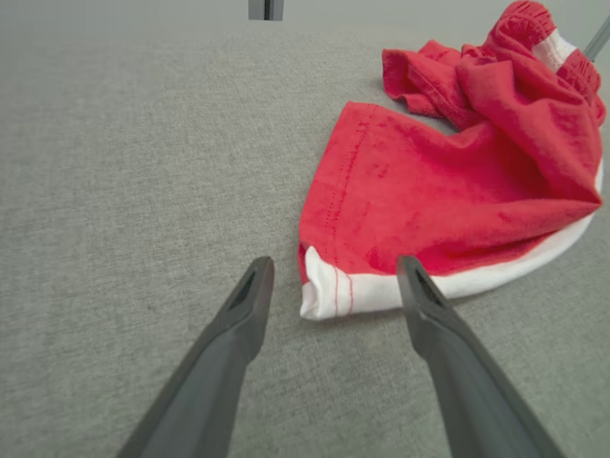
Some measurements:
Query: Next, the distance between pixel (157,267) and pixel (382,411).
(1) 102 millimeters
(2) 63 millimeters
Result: 1
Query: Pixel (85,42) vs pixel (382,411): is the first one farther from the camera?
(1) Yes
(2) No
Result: 1
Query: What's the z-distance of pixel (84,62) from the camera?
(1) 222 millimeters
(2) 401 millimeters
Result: 1
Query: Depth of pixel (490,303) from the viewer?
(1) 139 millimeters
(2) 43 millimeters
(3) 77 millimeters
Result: 1
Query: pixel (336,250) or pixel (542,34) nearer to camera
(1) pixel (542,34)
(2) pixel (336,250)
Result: 2
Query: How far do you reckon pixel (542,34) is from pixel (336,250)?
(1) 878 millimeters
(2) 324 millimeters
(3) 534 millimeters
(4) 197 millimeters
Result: 4
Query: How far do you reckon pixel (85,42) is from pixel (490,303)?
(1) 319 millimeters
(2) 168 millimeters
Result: 1
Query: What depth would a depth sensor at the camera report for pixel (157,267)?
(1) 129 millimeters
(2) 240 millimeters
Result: 1
